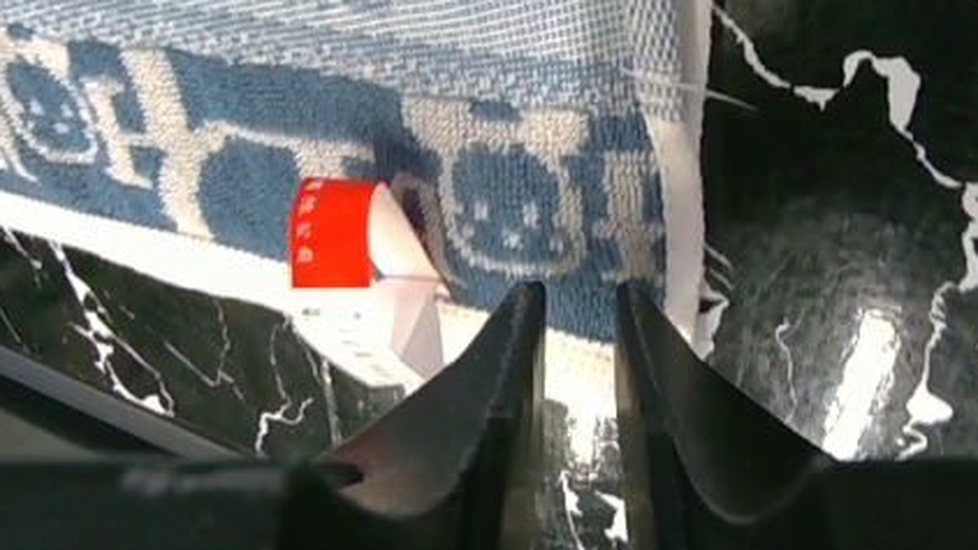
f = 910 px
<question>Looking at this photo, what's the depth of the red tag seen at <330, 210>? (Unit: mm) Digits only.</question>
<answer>141</answer>
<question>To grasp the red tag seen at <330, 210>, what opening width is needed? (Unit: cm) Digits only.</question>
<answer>1.2</answer>
